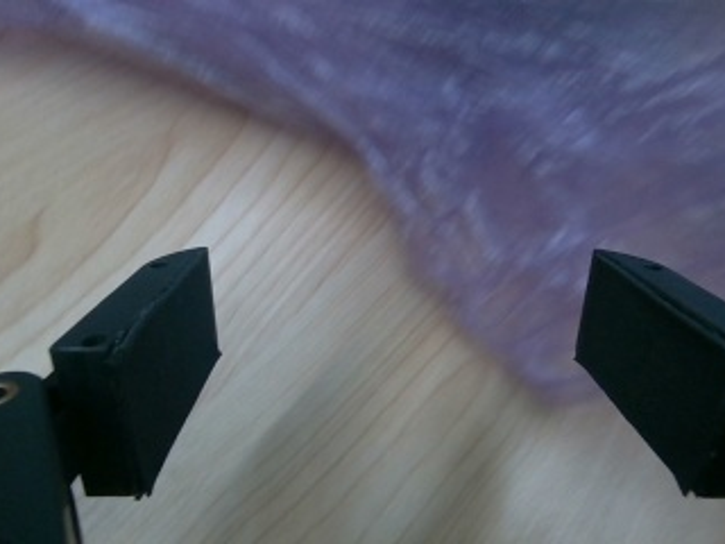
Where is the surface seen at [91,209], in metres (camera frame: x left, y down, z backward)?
(0.086, -0.020, -0.155)

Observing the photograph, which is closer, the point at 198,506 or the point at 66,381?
the point at 66,381

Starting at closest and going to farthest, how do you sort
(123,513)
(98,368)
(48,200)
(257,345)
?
(98,368)
(123,513)
(257,345)
(48,200)

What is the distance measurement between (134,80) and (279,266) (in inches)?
4.09

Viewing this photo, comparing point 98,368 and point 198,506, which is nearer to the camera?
point 98,368

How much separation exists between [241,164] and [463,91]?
0.290 ft

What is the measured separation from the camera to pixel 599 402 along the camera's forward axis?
130 mm

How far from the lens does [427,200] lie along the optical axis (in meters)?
0.163

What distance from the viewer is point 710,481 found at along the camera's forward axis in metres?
0.068

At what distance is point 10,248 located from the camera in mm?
147

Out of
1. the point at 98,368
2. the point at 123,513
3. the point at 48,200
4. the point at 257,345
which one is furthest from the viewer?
the point at 48,200

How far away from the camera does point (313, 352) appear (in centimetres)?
13.4

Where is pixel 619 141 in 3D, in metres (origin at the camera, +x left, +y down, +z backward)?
(-0.094, -0.048, -0.180)

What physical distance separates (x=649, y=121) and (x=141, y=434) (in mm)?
199

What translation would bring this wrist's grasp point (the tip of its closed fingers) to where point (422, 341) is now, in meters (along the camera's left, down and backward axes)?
(-0.007, 0.017, -0.025)

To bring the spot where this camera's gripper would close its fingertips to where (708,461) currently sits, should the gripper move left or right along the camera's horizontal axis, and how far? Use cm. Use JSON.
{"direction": "right", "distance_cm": 3.8}

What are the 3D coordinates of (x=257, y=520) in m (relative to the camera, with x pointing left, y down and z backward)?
(0.024, 0.057, -0.112)

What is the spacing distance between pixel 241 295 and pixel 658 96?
0.578ft

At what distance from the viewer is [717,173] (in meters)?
0.174

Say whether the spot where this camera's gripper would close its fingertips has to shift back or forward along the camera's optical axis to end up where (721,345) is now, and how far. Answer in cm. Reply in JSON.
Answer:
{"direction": "back", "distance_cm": 4.6}

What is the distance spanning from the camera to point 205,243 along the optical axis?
0.150 meters

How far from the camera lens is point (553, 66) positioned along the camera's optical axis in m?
0.196

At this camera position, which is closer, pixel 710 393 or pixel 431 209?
pixel 710 393

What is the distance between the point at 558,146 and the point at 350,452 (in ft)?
0.422

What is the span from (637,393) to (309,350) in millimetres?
80

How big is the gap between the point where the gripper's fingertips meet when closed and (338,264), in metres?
0.041

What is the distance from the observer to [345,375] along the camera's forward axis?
0.429 feet
